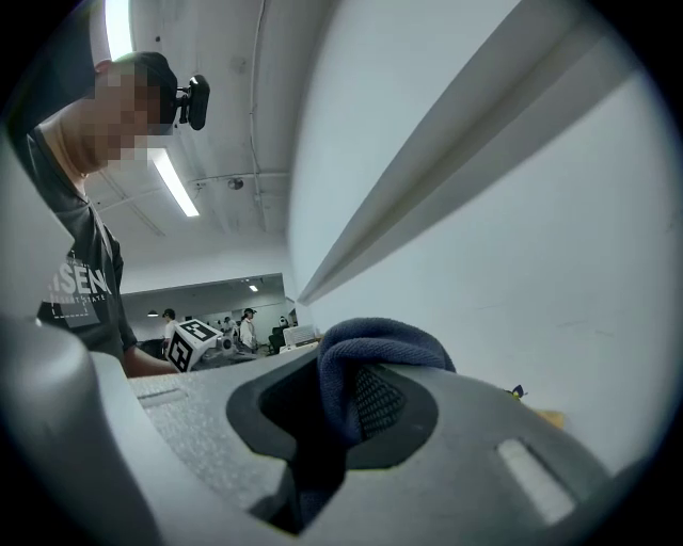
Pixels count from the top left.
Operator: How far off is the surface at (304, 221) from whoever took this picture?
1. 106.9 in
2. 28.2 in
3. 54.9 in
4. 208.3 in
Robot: 3
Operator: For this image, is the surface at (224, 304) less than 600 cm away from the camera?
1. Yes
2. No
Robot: 1
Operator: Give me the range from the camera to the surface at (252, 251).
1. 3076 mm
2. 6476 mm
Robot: 1
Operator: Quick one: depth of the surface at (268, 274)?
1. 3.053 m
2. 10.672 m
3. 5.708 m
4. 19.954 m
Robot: 1
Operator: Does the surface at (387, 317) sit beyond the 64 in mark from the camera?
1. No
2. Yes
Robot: 1
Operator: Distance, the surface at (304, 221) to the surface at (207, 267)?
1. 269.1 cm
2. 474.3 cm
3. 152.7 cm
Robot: 1
